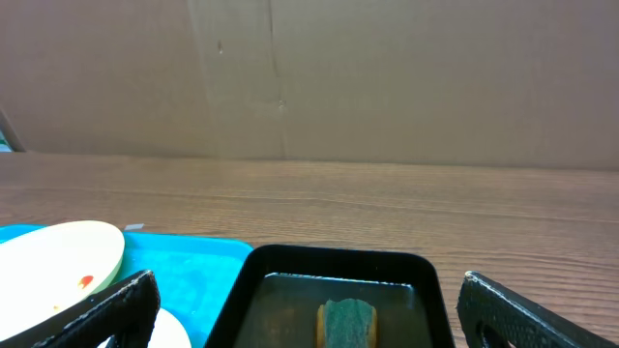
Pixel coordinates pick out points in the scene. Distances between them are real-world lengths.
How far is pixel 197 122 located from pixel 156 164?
130 mm

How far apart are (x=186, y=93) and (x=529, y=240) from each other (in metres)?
0.623

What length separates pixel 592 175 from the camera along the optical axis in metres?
0.528

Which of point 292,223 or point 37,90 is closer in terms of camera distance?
point 292,223

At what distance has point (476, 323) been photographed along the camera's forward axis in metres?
0.085

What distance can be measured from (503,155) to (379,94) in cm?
25.2

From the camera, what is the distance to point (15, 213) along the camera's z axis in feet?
1.674

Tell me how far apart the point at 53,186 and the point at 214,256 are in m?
0.434

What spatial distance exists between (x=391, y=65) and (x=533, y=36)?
212 millimetres

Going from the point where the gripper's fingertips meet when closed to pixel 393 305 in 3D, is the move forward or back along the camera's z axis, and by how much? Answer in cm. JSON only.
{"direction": "forward", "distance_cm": 20.6}

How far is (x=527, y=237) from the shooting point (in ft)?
1.281

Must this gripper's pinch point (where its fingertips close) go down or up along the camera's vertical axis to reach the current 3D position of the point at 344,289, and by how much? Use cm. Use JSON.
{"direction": "down", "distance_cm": 8.6}

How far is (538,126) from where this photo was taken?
1.744 feet

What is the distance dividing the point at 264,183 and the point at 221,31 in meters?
0.282

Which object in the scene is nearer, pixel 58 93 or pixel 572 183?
pixel 572 183

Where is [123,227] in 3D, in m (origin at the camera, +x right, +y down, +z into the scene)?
(-0.268, 0.080, 0.456)

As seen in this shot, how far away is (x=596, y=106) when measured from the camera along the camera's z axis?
0.500m

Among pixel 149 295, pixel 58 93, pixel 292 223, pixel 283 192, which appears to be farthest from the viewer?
pixel 58 93

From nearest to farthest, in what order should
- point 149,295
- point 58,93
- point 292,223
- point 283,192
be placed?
point 149,295 < point 292,223 < point 283,192 < point 58,93

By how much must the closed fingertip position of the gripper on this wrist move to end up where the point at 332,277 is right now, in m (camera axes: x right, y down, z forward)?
(0.028, 0.078, 0.242)

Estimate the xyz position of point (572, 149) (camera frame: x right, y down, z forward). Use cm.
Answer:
(46.0, -4.1, 53.8)

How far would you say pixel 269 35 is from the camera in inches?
21.50

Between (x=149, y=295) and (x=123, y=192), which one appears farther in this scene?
(x=123, y=192)

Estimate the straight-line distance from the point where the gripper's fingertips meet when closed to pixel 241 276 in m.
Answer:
0.225

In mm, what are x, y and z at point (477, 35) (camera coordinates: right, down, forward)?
(267, -215, 486)

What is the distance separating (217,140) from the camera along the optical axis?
66.7 cm

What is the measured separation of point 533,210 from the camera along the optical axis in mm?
445
